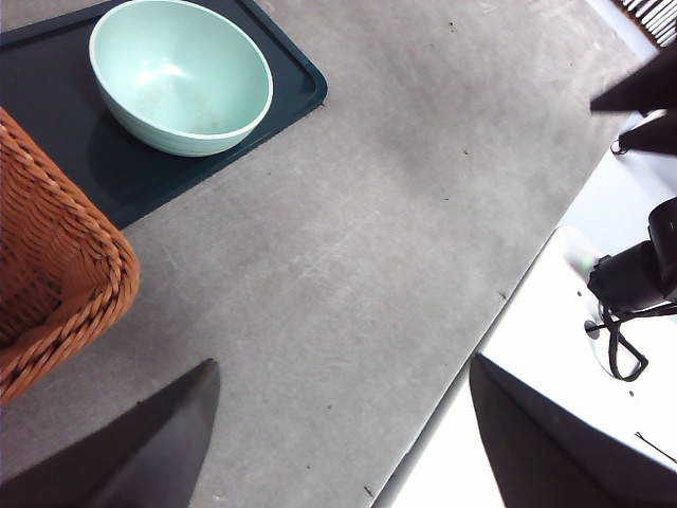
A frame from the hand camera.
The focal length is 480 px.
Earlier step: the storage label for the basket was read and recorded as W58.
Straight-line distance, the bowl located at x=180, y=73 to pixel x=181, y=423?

It's about 14.1 inches.

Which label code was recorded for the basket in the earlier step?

W58

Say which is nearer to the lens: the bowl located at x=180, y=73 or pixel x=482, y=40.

The bowl located at x=180, y=73 is closer to the camera.

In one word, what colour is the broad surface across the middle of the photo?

Grey

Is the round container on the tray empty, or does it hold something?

It appears to be empty.

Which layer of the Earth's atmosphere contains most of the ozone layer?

The stratosphere

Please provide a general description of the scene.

A pale green bowl rests on a dark tray at the upper left, with part of a brown woven basket below it. They are on a grey, slightly marked surface, and dark gripper fingers extend into view from the bottom edge. At the right, beyond the edge of the surface, there is a white area with black equipment and a cable.

